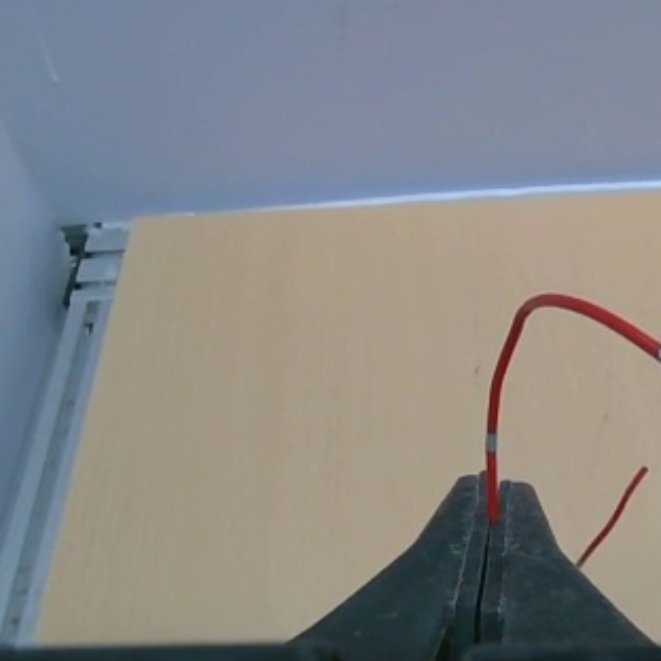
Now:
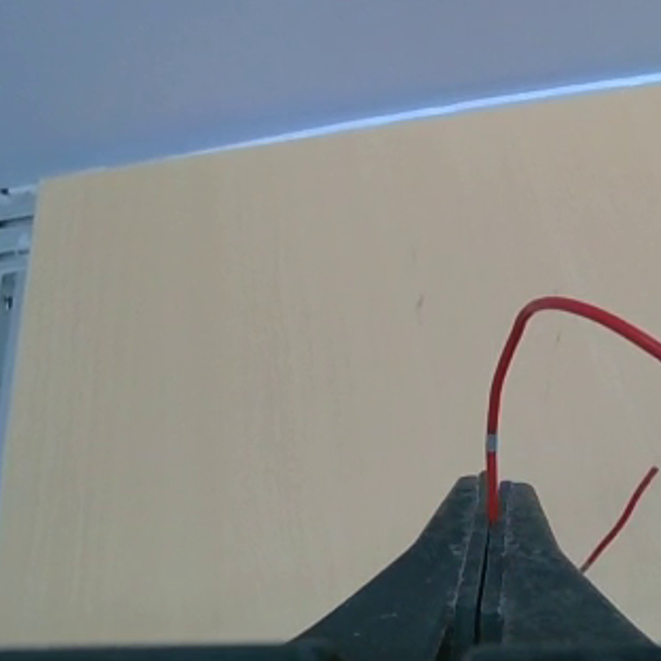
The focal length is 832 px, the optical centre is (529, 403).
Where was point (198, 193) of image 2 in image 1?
[277, 246]
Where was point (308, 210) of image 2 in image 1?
[379, 272]
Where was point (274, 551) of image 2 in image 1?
[317, 591]
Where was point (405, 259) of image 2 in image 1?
[466, 327]
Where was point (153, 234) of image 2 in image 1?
[232, 279]
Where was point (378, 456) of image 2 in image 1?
[424, 511]
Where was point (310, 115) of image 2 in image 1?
[389, 185]
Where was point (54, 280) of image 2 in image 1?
[135, 312]
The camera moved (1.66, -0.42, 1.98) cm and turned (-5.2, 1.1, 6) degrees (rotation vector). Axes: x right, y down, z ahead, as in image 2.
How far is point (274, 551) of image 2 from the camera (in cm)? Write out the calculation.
Same point in image 1: (317, 591)
Lens distortion: small
Corrected for the turn = (317, 591) rotated by (5.2, -1.1, -6) degrees = (320, 535)
Disparity in x = 320 - 274 = 46 px
Pixels from centre = 320 - 529 = -209 px
Depth = (focal length · move right - pixels from centre · move ahead) / disparity = (832 · 1.66 - (-209) · 1.98) / 46 = (1381.12 - (-413.82)) / 46 = 1794.94 / 46 = 39.0 cm
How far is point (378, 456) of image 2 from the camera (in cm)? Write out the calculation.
Same point in image 1: (424, 511)
Lens distortion: small
Corrected for the turn = (424, 511) rotated by (5.2, -1.1, -6) degrees = (417, 446)
Disparity in x = 417 - 378 = 39 px
Pixels from centre = 417 - 529 = -112 px
Depth = (focal length · move right - pixels from centre · move ahead) / disparity = (832 · 1.66 - (-112) · 1.98) / 39 = (1381.12 - (-221.76)) / 39 = 1602.88 / 39 = 41.1 cm
